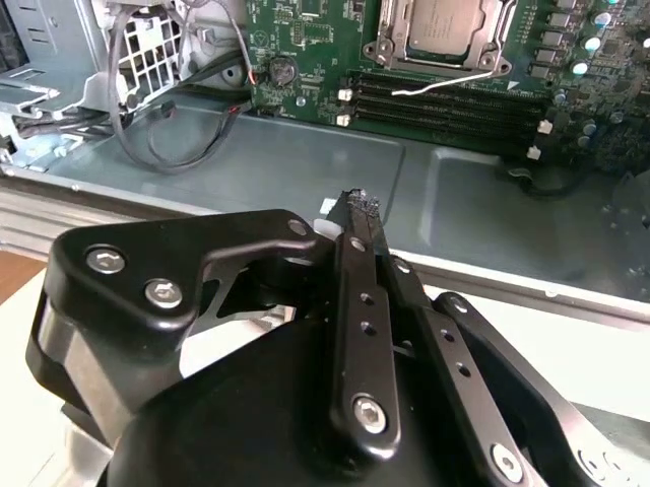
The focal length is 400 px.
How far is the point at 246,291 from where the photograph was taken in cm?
10.8

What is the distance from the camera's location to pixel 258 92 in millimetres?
332

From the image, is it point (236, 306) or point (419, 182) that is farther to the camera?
point (419, 182)

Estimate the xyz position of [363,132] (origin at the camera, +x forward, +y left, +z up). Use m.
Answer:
(0.328, -0.032, 0.089)

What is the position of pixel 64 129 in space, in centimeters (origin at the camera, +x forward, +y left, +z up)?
(27.3, 17.8, 7.7)

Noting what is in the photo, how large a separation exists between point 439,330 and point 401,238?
147 mm

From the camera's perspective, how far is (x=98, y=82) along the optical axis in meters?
0.268

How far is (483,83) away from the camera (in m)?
0.279

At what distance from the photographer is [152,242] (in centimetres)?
8.3

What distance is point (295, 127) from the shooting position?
1.089 ft

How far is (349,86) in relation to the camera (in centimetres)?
29.4

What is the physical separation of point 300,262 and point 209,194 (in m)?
0.161

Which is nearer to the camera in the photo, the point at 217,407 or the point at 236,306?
the point at 217,407

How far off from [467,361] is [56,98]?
26.9 cm

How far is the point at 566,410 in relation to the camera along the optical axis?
87mm

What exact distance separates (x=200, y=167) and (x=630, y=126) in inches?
11.62

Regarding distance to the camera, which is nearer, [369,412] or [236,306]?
[369,412]

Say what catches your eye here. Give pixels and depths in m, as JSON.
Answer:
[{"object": "cpu cover", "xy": [388, 43], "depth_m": 0.274}, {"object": "thin silvery locking lever", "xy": [447, 81], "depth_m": 0.280}]
